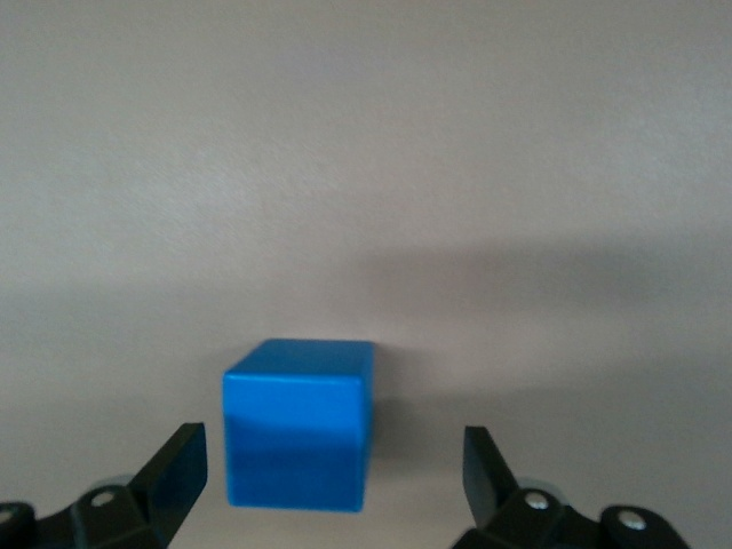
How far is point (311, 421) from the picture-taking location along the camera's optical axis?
0.492ft

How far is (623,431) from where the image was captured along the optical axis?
0.193 meters

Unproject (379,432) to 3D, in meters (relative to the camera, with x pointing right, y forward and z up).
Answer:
(0.005, 0.201, -0.071)

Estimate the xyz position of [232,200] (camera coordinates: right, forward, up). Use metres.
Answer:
(-0.060, 0.194, 0.033)

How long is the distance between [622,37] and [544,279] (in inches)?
4.00

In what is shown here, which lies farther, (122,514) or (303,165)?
(303,165)

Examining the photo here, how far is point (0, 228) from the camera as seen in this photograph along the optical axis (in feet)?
0.665

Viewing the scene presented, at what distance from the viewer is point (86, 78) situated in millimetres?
192

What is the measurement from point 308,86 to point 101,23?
9.5 centimetres

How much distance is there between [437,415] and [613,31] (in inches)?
6.90

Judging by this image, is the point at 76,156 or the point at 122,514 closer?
the point at 122,514

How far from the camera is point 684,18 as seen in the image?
0.568ft

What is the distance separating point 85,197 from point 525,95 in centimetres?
19.7

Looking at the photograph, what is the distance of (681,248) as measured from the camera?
183 millimetres

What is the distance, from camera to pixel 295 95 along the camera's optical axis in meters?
0.187

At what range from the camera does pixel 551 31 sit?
17.7 cm

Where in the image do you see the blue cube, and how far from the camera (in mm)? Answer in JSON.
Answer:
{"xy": [300, 424], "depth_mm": 150}
